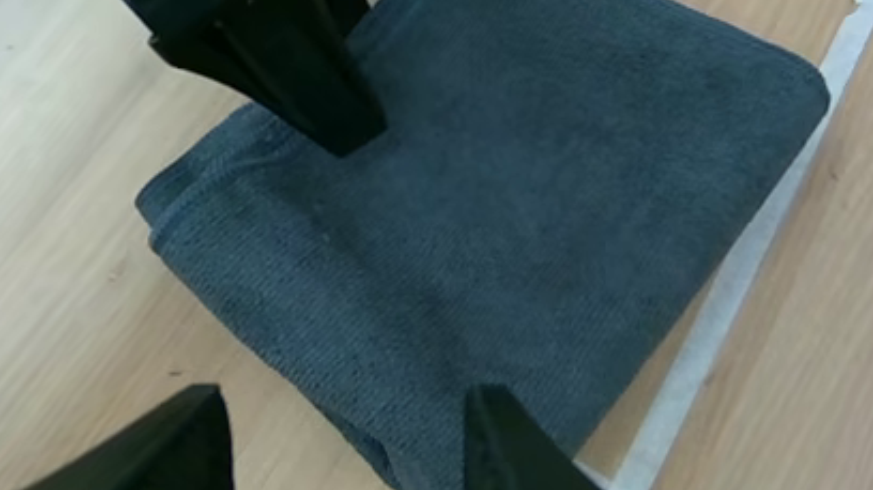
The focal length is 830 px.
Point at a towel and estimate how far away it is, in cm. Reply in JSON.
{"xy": [589, 140], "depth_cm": 30.7}
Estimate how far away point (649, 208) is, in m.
0.294
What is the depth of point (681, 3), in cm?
35.6
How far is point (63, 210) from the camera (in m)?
0.336
